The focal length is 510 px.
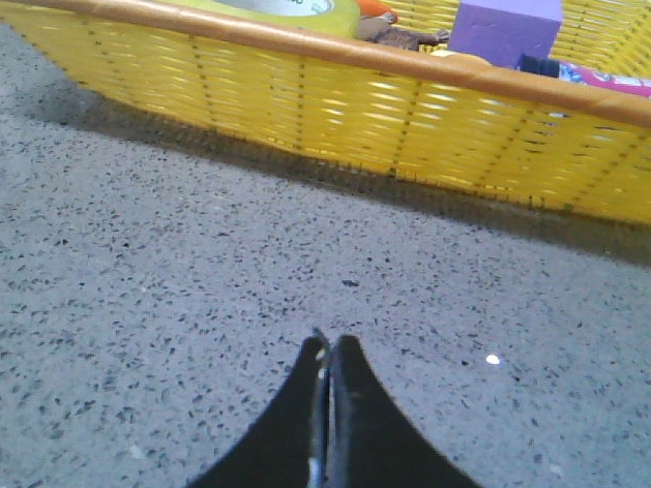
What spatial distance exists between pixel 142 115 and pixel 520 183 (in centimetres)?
19.4

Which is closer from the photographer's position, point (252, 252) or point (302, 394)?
point (302, 394)

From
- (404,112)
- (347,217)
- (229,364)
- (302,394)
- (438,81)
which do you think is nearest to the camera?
(302,394)

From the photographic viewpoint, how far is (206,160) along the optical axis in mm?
248

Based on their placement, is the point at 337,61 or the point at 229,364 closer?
the point at 229,364

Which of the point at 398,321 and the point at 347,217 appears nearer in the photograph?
the point at 398,321

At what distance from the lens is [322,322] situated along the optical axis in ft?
0.604

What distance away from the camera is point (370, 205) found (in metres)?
0.241

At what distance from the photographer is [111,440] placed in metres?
0.144

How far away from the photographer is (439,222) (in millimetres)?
238

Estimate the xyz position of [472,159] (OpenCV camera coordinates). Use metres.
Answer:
(0.065, -0.037, 0.224)

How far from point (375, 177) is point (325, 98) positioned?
62 millimetres

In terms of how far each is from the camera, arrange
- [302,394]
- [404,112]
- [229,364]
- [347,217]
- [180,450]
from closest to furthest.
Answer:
1. [302,394]
2. [180,450]
3. [229,364]
4. [404,112]
5. [347,217]

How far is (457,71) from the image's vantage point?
0.183 m

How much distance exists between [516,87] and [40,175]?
0.196 m

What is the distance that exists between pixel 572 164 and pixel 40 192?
0.221 m

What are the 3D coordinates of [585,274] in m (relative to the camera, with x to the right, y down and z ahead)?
(0.115, 0.013, 0.225)

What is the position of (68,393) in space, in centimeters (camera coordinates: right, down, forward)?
(-7.6, 4.4, 15.2)

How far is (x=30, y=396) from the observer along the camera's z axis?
0.150 meters

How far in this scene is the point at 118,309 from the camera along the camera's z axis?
0.579 ft

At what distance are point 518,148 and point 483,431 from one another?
114mm

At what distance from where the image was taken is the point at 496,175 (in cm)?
23.1
